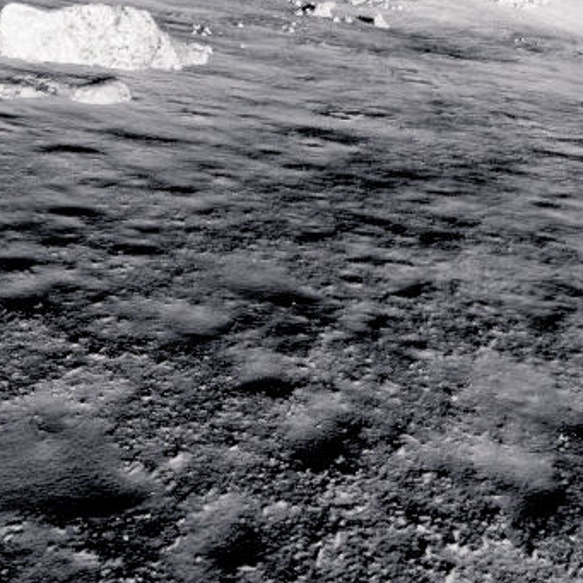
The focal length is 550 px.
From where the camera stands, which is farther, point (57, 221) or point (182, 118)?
point (182, 118)

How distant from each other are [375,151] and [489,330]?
30.4ft

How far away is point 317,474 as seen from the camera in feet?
18.6

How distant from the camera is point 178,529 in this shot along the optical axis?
490 cm

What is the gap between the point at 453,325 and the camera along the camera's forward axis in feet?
28.2

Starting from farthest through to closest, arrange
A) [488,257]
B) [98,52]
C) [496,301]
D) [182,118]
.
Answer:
[98,52], [182,118], [488,257], [496,301]

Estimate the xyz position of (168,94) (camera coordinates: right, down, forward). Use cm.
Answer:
(-413, -661, 1743)

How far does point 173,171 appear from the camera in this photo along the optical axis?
1182 cm

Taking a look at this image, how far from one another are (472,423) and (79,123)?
11.5 metres

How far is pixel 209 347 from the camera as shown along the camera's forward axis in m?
6.96

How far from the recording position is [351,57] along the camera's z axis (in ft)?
104

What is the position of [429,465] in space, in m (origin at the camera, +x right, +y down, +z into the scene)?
(1.42, 1.73, 6.06)

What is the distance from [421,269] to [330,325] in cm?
295

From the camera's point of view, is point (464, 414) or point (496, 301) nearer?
point (464, 414)

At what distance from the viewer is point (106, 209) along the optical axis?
9690 millimetres

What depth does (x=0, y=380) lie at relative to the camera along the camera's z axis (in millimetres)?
5844

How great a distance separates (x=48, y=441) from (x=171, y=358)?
168 centimetres

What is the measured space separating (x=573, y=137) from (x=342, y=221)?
55.1 ft

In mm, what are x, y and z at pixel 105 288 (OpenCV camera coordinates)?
(-2571, -87, 7608)

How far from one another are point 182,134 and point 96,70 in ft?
21.4

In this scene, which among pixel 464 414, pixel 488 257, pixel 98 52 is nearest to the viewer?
pixel 464 414

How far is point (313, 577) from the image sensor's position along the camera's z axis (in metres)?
4.80

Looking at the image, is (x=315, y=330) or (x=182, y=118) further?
(x=182, y=118)
